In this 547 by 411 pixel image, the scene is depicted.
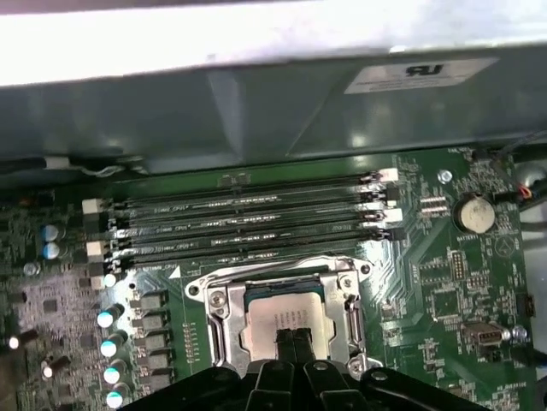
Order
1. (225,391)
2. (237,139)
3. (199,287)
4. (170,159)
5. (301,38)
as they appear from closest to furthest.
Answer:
(301,38) → (225,391) → (237,139) → (170,159) → (199,287)

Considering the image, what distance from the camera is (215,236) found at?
0.183m

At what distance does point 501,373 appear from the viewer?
196mm

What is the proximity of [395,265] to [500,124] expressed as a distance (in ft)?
0.286

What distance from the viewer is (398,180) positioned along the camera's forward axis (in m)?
0.192

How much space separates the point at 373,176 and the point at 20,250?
19.1 cm

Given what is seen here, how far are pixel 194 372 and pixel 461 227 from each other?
170 millimetres

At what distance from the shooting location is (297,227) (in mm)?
186

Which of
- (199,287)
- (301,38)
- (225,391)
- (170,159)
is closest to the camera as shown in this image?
(301,38)

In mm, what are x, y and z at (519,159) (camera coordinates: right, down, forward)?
(158, -32, 214)

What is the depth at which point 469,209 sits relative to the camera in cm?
18.9

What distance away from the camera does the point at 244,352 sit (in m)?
0.178

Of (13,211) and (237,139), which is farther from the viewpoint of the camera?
(13,211)

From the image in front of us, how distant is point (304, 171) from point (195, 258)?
2.99 inches

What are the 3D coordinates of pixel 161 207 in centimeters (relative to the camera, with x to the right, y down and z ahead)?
(-5.9, -0.1, 18.1)

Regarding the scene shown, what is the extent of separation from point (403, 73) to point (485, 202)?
0.486 feet

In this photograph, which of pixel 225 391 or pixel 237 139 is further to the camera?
pixel 237 139

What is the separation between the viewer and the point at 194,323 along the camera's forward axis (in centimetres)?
18.3

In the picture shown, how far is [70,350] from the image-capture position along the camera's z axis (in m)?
0.178

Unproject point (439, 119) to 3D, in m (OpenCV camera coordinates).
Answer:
(0.062, -0.034, 0.126)

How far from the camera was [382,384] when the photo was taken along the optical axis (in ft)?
0.330

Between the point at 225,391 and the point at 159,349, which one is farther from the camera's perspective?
the point at 159,349

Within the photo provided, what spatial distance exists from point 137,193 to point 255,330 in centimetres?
9.7
